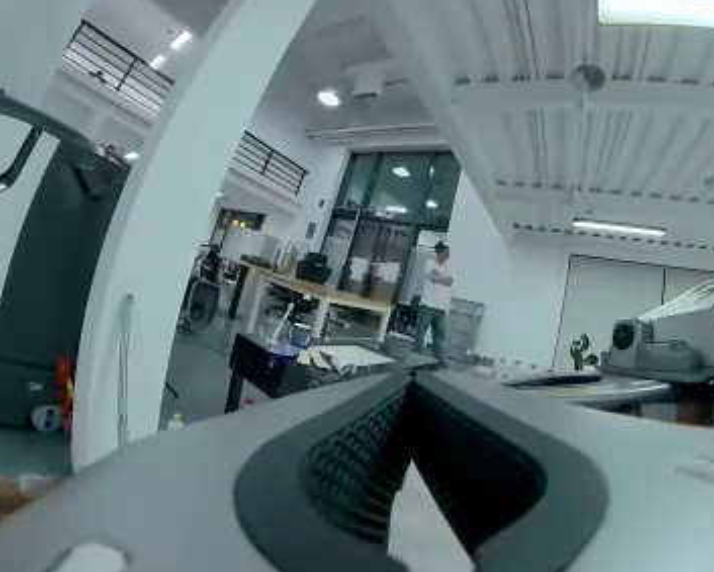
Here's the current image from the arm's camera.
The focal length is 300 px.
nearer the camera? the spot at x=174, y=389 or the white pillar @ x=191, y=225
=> white pillar @ x=191, y=225
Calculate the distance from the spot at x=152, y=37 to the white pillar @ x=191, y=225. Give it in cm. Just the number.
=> 652.4
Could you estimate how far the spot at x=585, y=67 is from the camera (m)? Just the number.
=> 1.035
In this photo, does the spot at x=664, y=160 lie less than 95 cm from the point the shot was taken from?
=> No.
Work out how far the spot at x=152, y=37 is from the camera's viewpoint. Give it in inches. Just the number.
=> 162.6
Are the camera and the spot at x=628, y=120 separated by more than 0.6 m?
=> Yes.
